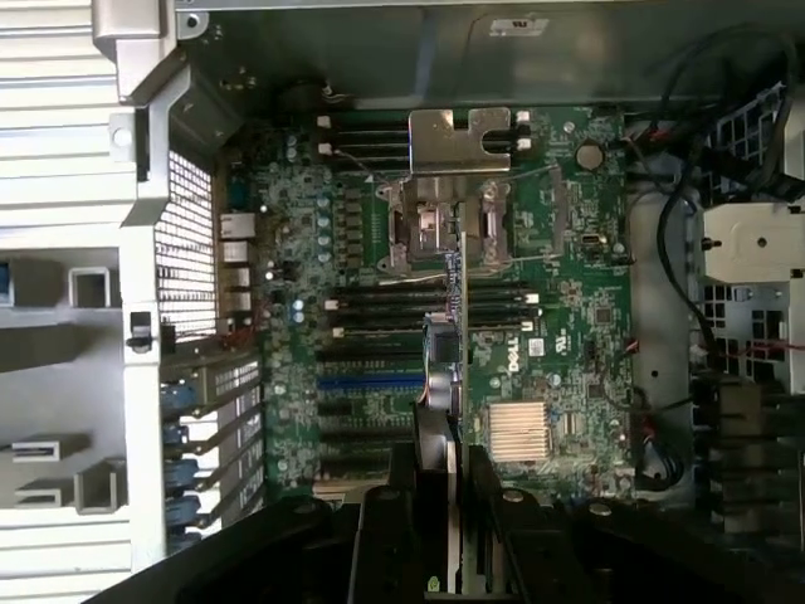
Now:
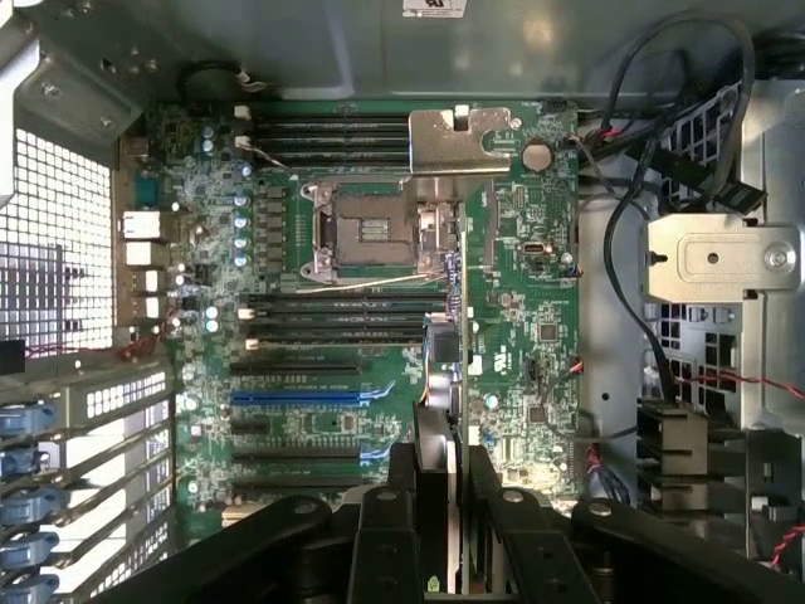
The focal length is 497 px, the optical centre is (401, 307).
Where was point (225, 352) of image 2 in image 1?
[309, 341]
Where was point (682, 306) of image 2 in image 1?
[727, 288]
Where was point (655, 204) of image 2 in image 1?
[696, 197]
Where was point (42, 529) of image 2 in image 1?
[185, 493]
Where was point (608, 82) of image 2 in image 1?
[658, 88]
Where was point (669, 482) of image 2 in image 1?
[727, 443]
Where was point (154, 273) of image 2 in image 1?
[246, 270]
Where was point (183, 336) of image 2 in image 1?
[270, 327]
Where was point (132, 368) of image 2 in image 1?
[233, 356]
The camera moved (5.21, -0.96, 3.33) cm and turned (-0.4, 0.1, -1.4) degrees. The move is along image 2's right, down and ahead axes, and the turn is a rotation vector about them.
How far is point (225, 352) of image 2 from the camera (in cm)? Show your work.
Match in image 1: (309, 341)
Lens distortion: small
With the camera's turn undone = (309, 341) rotated by (0.4, -0.1, 1.4) degrees = (307, 335)
Parallax in x = 307 - 225 = 82 px
Pixels from centre = 307 - 401 = -94 px
Depth = (focal length * move right - pixels from centre * move ahead) / parallax = (497 * 5.21 - (-94) * 3.33) / 82 = (2589.37 - (-313.02)) / 82 = 2902.39 / 82 = 35.4 cm
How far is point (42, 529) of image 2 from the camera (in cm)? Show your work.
Match in image 1: (185, 493)
Lens distortion: small
With the camera's turn undone = (185, 493) rotated by (0.4, -0.1, 1.4) degrees = (180, 484)
Parallax in x = 180 - 42 = 138 px
Pixels from centre = 180 - 401 = -221 px
Depth = (focal length * move right - pixels from centre * move ahead) / parallax = (497 * 5.21 - (-221) * 3.33) / 138 = (2589.37 - (-735.93)) / 138 = 3325.3 / 138 = 24.1 cm
